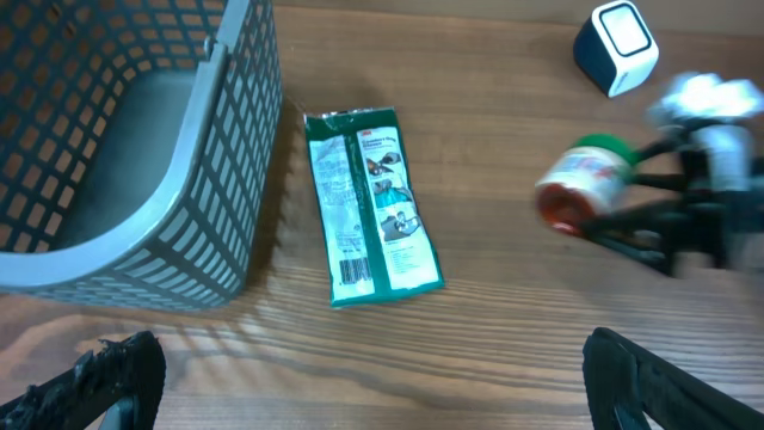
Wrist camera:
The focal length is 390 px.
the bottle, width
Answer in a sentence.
In reality, the bottle is 0.063 metres wide.

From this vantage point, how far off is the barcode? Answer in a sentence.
From where the picture was taken, the barcode is about 0.472 metres away.

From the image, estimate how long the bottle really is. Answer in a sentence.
Physically, the bottle is about 0.100 metres in length.

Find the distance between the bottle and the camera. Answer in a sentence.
The z-distance from the camera to the bottle is 0.332 metres.

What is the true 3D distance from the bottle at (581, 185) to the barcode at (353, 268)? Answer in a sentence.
From the bottle at (581, 185) to the barcode at (353, 268) it is 0.265 metres.

